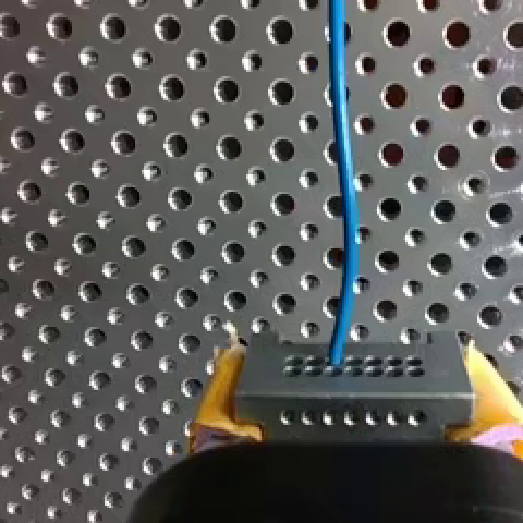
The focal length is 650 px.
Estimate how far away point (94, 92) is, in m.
0.241
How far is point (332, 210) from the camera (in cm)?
25.0
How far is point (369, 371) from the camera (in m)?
0.116
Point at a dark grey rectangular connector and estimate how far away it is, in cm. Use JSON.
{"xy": [395, 397], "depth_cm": 11.0}
